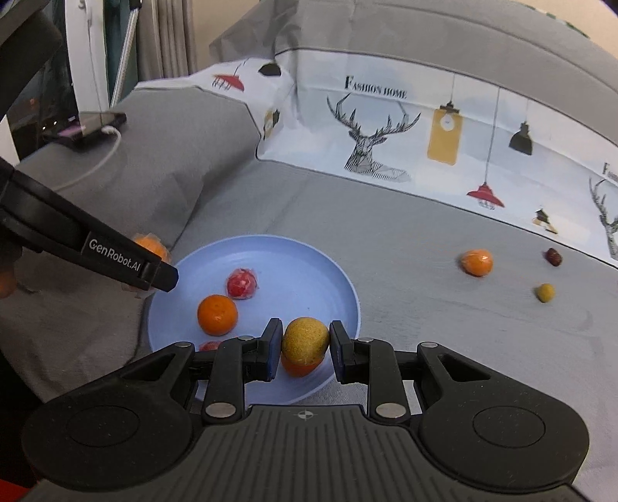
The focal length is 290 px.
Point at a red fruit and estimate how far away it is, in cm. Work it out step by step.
Position in the image: (241, 281)
Opposite edges: (226, 284), (257, 284)
Span in pixels = 257 − 226 = 31 px
Actual span ≈ 3.0 cm
Distance from the camera = focal length × actual span ÷ span in pixels = 290 × 3.0 ÷ 31 = 28.1 cm
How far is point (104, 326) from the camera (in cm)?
21.8
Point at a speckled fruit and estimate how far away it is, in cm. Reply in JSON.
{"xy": [477, 262], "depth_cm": 31.5}
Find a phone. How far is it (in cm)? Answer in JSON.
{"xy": [78, 131], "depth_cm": 23.7}
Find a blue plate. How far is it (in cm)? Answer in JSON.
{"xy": [299, 281], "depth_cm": 30.2}
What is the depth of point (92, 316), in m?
0.216
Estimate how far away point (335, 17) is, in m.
0.439
